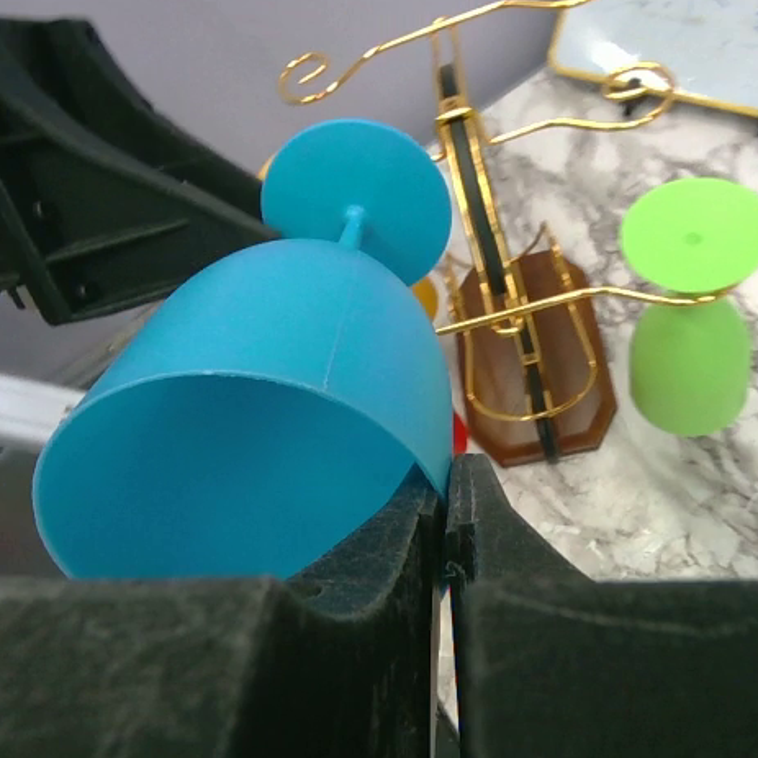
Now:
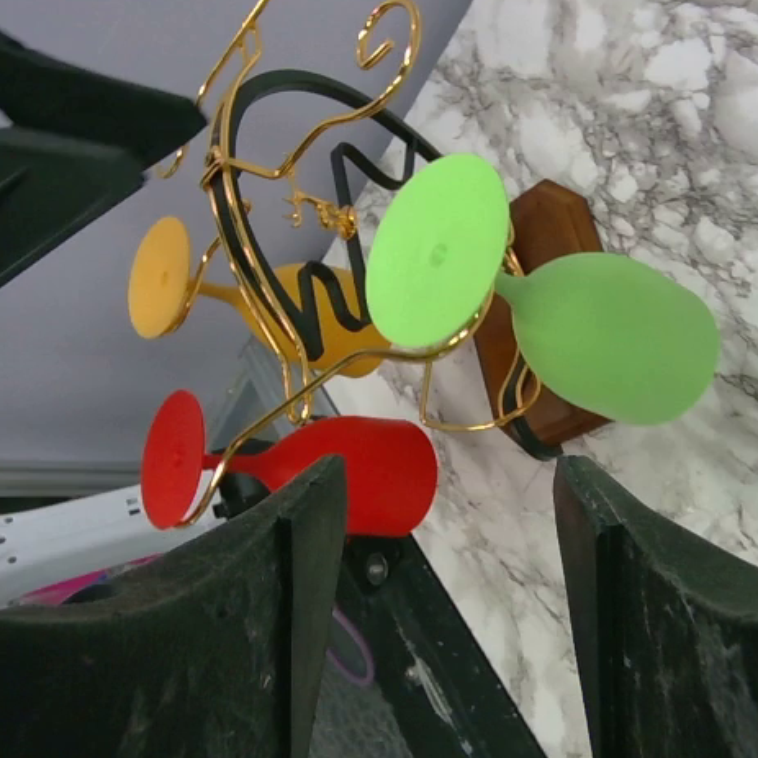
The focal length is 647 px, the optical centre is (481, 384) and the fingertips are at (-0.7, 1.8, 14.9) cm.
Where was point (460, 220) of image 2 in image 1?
[719, 225]
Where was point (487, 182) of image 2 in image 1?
[748, 206]
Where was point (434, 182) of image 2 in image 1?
[691, 194]
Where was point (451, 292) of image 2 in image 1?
[710, 266]
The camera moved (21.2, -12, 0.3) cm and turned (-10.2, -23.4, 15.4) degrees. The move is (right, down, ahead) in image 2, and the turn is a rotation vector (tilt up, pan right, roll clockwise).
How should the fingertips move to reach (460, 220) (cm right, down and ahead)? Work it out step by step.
In image 1: (719, 225)
Lens distortion: small
Without the rotation = (719, 225) rotated by (10.2, 23.4, -15.4) degrees = (1036, -98)
Disparity in x = 1036 - 460 = 576 px
Pixels from centre = 1036 - 481 = 555 px
Depth = (focal length * move right - pixels from centre * move ahead) / disparity = (647 * 21.2 - 555 * 0.3) / 576 = (13716.4 - 166.5) / 576 = 13549.9 / 576 = 23.5 cm
Right of the camera = (x - centre x) * depth / focal length = (460 - 481) * 23.5 / 647 = -0.8 cm
Down from the camera = (y - centre y) * depth / focal length = (220 - 384) * 23.5 / 647 = -6.0 cm
Offset = (right, down, depth) - fingertips = (-0.8, -6.0, 23.5) - (-0.7, 1.8, 14.9) = (-0.1, -7.8, 8.6) cm
Is that point where the fingertips would close? no
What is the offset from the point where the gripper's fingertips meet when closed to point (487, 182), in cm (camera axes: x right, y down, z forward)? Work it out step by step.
In image 1: (748, 206)
Lens distortion: small
Without the rotation = (748, 206) rotated by (10.2, 23.4, -15.4) degrees = (1082, -148)
Disparity in x = 1082 - 487 = 595 px
Pixels from centre = 1082 - 481 = 601 px
Depth = (focal length * move right - pixels from centre * move ahead) / disparity = (647 * 21.2 - 601 * 0.3) / 595 = (13716.4 - 180.3) / 595 = 13536.1 / 595 = 22.7 cm
Right of the camera = (x - centre x) * depth / focal length = (487 - 481) * 22.7 / 647 = 0.2 cm
Down from the camera = (y - centre y) * depth / focal length = (182 - 384) * 22.7 / 647 = -7.1 cm
Offset = (right, down, depth) - fingertips = (0.2, -7.1, 22.7) - (-0.7, 1.8, 14.9) = (0.9, -8.9, 7.8) cm
Is that point where the fingertips would close? no
